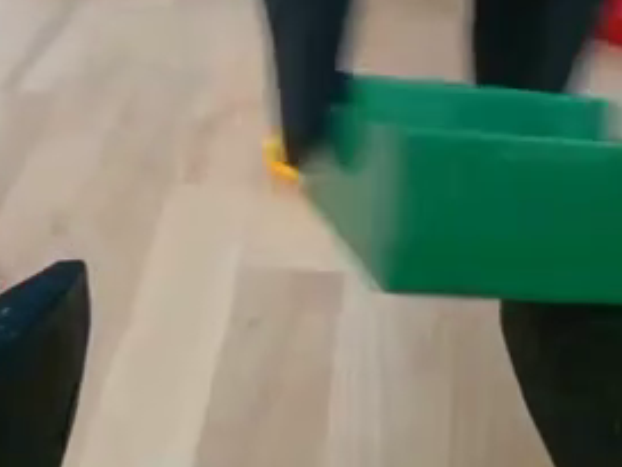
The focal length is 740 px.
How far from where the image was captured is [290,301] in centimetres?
33.2

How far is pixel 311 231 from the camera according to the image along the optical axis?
356 millimetres

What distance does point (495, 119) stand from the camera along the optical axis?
0.10 m

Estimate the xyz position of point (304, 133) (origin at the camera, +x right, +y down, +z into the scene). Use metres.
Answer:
(-0.001, -0.018, 0.130)

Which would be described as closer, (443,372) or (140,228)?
(443,372)

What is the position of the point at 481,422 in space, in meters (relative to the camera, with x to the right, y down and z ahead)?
(0.063, 0.070, 0.289)

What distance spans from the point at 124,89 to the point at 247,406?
0.756 feet

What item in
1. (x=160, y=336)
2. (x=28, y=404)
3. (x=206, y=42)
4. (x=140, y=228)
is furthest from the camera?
(x=206, y=42)

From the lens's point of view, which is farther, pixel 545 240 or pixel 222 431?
pixel 222 431

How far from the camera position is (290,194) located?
1.223ft

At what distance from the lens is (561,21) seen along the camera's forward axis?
0.14 m

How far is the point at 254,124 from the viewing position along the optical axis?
1.350 feet

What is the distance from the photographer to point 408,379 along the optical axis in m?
0.30

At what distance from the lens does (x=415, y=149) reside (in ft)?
0.28

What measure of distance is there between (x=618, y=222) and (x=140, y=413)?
9.81 inches

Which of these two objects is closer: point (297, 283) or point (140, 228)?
point (297, 283)

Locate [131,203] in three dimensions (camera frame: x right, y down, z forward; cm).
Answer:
(-9.5, -1.6, 37.9)

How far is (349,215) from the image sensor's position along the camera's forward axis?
0.352 ft

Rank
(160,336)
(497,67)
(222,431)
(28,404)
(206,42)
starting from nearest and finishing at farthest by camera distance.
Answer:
1. (28,404)
2. (497,67)
3. (222,431)
4. (160,336)
5. (206,42)

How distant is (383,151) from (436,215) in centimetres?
1.1

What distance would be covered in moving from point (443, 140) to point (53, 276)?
0.177 ft

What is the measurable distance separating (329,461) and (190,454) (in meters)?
0.05
